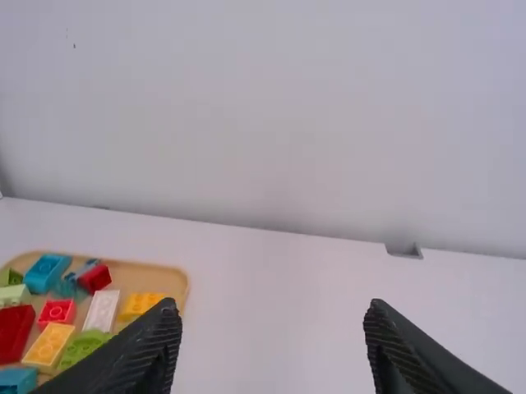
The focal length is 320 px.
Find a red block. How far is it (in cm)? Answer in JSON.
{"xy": [56, 311], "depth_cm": 39.8}
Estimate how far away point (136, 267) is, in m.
0.49
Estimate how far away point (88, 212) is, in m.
0.59
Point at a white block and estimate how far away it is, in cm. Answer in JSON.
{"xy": [101, 311], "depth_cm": 41.0}
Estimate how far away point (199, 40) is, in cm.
45.1
